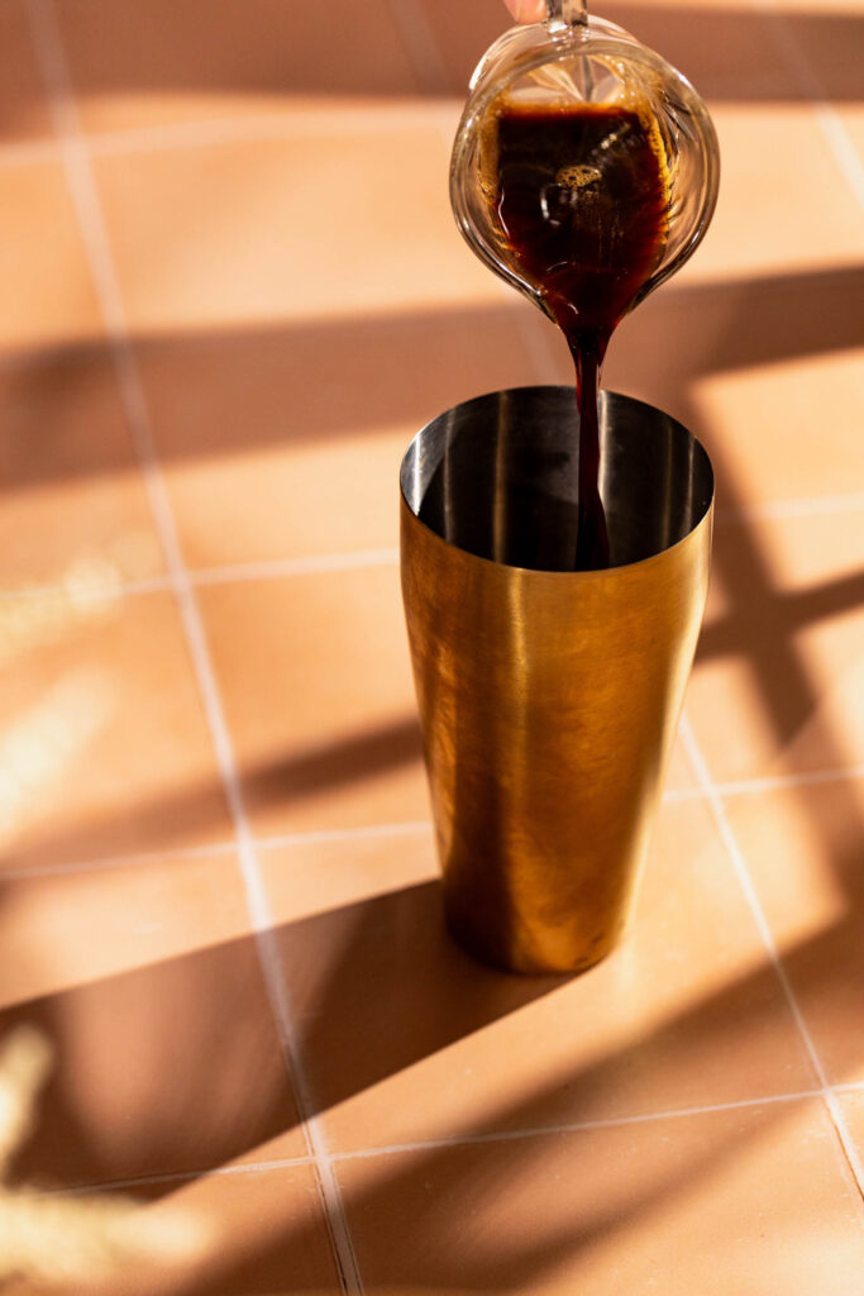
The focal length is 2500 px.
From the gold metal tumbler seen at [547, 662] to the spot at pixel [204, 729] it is 21.2 centimeters.
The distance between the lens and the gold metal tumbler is 66.5 centimeters.
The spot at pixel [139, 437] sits 96.6 centimeters from the camera.
